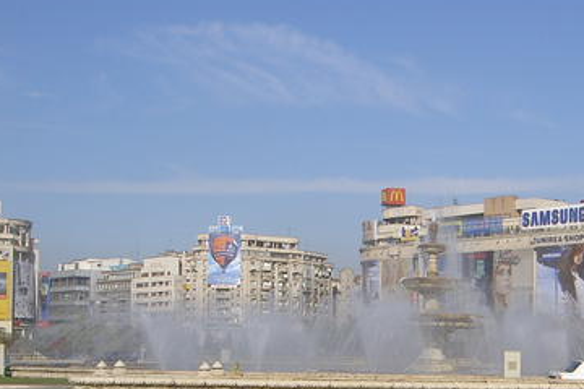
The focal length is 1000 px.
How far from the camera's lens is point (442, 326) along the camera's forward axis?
36.9 m

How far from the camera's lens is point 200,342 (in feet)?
223

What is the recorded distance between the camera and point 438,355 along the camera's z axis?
35608 mm

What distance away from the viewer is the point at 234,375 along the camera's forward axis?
16.3m

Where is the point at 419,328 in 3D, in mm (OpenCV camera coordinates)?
(4916, 5190, 38140)

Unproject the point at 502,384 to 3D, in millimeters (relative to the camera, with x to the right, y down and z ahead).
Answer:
(3144, 2861, 14590)

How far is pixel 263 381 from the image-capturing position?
15072 millimetres

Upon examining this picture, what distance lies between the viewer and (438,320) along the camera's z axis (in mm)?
36791

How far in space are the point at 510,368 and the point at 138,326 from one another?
43.1 m

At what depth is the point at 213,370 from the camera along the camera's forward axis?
22265mm

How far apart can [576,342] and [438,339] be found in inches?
1085

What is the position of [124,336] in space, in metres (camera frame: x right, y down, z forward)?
(-10.33, 8.86, 62.81)

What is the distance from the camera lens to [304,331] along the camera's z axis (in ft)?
205

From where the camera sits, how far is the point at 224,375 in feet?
54.8

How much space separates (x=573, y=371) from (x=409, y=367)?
46.6 feet
